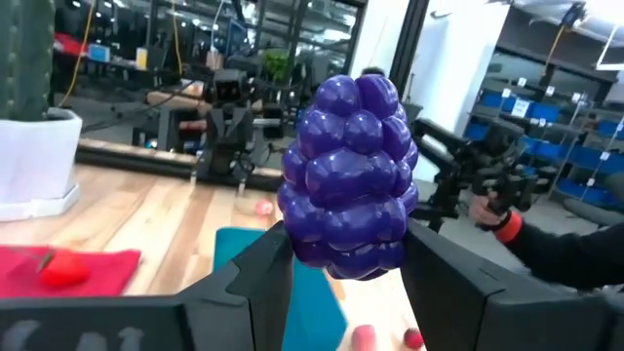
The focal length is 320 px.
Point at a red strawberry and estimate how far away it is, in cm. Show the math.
Position in the image: (63, 272)
Opposite edges: (64, 250), (64, 287)
Span in pixels = 287 - 250 = 37 px
Physical span: about 4.0 cm
Depth = focal length * physical span / span in pixels = 320 * 4.0 / 37 = 34.6 cm
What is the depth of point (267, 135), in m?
0.58
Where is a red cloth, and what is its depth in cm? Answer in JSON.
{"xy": [111, 266], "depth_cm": 38.7}
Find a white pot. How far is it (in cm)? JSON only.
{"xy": [40, 191], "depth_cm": 45.1}
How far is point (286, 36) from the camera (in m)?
4.16
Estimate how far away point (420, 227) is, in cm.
9.8
